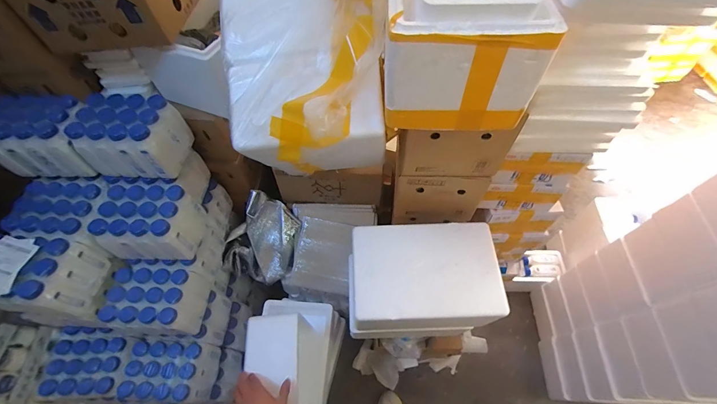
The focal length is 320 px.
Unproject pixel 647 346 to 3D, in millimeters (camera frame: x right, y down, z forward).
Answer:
(805, 404, 892)

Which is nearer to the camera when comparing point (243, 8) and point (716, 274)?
point (243, 8)

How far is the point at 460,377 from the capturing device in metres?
1.339

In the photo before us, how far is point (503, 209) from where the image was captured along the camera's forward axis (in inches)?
34.44

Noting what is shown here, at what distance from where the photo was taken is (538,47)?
42.3 cm

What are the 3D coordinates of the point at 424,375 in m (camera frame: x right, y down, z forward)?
(0.276, 0.722, 1.333)

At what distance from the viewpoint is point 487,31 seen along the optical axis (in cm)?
41.3

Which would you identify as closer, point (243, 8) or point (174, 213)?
point (243, 8)

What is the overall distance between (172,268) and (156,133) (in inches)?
14.08

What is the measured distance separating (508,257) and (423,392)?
26.63 inches

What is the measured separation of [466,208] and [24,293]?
0.998m

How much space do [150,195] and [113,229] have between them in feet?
0.352

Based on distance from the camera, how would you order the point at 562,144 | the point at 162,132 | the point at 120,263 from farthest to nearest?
1. the point at 120,263
2. the point at 162,132
3. the point at 562,144

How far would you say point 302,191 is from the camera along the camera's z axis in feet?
3.536

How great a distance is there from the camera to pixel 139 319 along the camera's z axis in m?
0.786

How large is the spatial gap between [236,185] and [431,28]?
0.851 metres

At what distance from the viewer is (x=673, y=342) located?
0.826 metres

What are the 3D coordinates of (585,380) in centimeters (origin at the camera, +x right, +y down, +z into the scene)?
(79.1, 62.3, 111.6)

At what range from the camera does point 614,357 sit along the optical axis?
1.004m

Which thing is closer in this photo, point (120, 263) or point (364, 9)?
point (364, 9)

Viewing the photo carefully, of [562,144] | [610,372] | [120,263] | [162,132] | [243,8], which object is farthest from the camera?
[610,372]

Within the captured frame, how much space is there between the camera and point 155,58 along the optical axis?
76.7 cm

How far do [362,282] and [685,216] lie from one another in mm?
818
